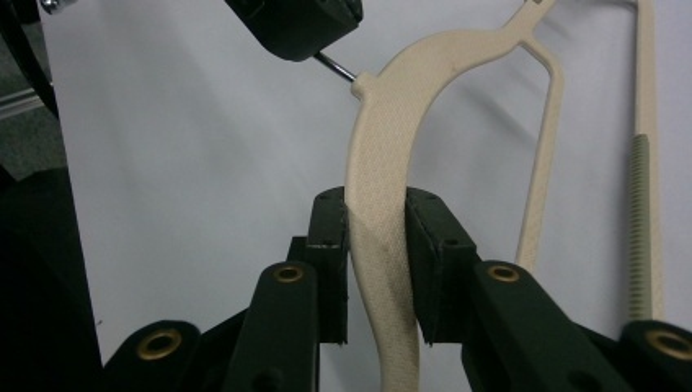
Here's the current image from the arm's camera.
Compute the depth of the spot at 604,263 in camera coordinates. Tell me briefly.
In camera coordinates, the spot at 604,263 has a depth of 136 millimeters.
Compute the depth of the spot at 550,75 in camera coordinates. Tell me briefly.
In camera coordinates, the spot at 550,75 has a depth of 180 millimeters.
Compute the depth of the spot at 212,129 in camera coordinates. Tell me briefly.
In camera coordinates, the spot at 212,129 has a depth of 173 millimeters.
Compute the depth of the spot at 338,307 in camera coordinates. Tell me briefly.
In camera coordinates, the spot at 338,307 has a depth of 70 millimeters.
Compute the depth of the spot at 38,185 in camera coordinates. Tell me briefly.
In camera coordinates, the spot at 38,185 has a depth of 269 millimeters.
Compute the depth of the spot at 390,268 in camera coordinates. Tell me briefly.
In camera coordinates, the spot at 390,268 has a depth of 83 millimeters.
